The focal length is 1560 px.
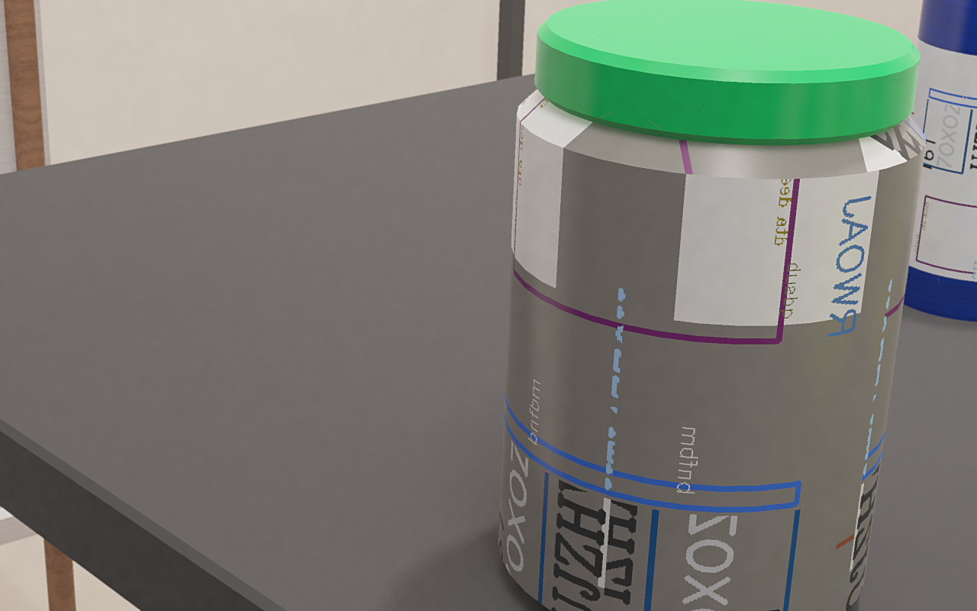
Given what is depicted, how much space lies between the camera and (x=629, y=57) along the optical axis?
0.307m

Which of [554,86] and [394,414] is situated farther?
[394,414]

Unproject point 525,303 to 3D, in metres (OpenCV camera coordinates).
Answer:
(0.008, 0.000, 0.341)

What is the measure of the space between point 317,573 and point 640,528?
0.087 m

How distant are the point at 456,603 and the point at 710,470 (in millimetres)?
76

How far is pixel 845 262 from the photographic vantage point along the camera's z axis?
0.314 meters

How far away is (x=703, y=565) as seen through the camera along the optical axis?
33.3 centimetres

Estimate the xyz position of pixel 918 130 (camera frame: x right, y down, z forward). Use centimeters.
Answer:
(9.2, -3.7, 33.5)

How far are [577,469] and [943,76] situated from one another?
260mm

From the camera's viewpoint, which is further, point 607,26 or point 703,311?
point 607,26

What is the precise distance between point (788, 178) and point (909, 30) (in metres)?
4.078

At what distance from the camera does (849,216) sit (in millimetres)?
311

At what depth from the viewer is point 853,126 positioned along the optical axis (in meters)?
0.308

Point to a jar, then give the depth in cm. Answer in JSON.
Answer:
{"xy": [704, 304], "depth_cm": 31.2}

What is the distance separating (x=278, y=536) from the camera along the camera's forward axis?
39.2cm

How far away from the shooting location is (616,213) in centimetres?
31.3

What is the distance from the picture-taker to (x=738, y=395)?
31.9 cm

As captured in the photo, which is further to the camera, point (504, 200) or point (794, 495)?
point (504, 200)
